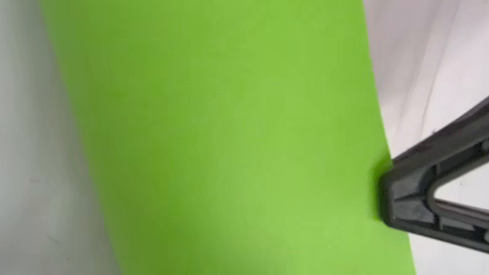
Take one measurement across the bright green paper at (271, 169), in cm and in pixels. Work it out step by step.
True span ≈ 8.1 cm
Edges: (103, 206), (386, 145)
Apparent span = √((386 - 103)² + (206 - 145)²) = 289 px
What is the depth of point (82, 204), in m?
0.12
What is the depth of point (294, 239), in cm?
11.2
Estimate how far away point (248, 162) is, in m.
0.10
